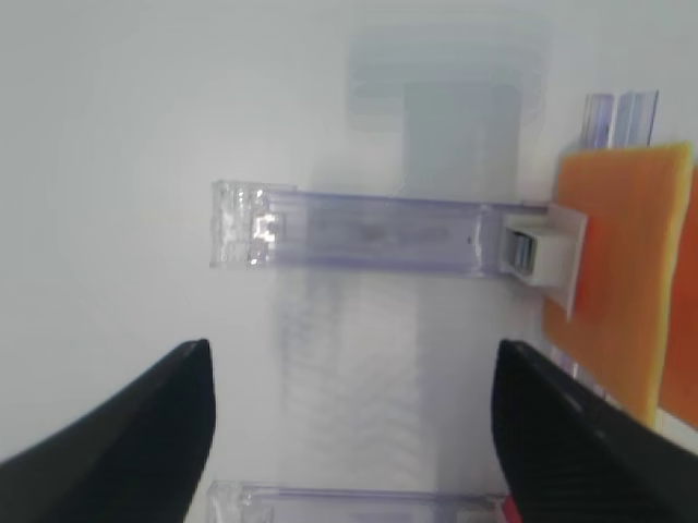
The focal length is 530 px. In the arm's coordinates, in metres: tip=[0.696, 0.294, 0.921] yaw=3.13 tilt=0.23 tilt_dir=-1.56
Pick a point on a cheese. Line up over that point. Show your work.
Cheese: pixel (622, 262)
Going straight down, the gripper lands at: (350, 254)
Error right in the picture ~ 0.089 m
Error up in the picture ~ 0.011 m
Picture right, in the arm's axes = (cos(yaw), sin(yaw)) = (cos(3.13), sin(3.13)) = (-1.000, 0.012)
Picture up, in the arm's axes = (-sin(yaw), cos(yaw)) = (-0.012, -1.000)
Move = error right * picture right + error up * picture up = 0.089 * (-1.000, 0.012) + 0.011 * (-0.012, -1.000) = (-0.089, -0.010) m
Goal = tip + move = (0.696, 0.294) + (-0.089, -0.010) = (0.607, 0.284) m
Distance to move = sqrt((-0.089)**2 + (-0.010)**2) = 0.090 m
Lined up already (within 0.02 m)? 0.090 >= 0.02, so no
